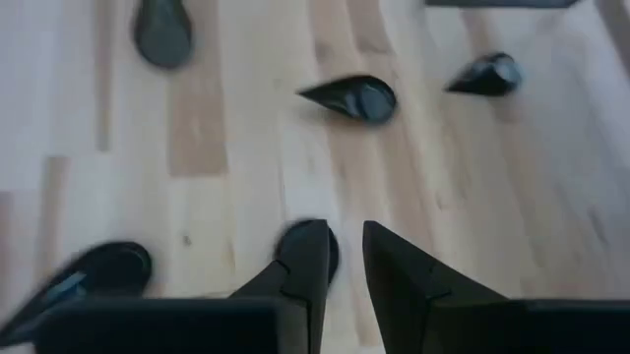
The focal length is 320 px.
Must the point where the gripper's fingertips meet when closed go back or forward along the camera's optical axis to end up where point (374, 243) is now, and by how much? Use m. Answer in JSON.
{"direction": "back", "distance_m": 0.020}

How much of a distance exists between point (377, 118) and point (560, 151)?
19.7 cm

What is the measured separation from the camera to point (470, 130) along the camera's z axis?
0.31 metres

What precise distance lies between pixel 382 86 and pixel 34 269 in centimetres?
30.9

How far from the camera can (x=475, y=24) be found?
348mm

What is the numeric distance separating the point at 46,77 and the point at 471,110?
1.248 feet

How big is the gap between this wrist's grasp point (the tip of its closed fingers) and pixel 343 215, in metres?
0.16

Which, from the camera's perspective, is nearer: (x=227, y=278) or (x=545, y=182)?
(x=227, y=278)

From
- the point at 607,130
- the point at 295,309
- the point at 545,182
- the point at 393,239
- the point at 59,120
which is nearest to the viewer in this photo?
the point at 295,309

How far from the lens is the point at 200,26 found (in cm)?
29.6

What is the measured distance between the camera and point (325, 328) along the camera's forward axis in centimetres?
24.1

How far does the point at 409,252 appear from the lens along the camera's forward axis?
3.12 inches

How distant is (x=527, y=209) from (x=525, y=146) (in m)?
0.07

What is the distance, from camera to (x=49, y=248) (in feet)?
0.74

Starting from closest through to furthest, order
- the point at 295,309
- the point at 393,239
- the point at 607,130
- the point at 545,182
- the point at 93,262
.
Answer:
the point at 295,309
the point at 393,239
the point at 93,262
the point at 545,182
the point at 607,130

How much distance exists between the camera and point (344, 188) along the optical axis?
0.27 meters

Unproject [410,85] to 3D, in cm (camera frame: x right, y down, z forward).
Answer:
(9.5, -9.3, 31.4)

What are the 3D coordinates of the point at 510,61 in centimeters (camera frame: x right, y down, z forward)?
(19.8, -12.0, 32.1)

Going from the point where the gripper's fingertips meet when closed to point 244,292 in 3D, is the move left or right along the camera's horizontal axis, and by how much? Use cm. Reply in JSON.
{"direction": "left", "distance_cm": 2.4}

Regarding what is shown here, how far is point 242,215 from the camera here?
0.25 m

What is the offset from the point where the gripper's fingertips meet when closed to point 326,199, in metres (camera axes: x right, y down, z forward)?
(-0.001, -0.002, 0.160)

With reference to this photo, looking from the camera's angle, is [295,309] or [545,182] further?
[545,182]

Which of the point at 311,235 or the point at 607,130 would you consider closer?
the point at 311,235

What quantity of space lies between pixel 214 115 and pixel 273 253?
0.417 ft

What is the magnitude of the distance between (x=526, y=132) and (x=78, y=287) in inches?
15.89

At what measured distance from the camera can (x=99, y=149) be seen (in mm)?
250

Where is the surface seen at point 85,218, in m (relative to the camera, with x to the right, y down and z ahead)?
(-0.171, 0.029, 0.235)
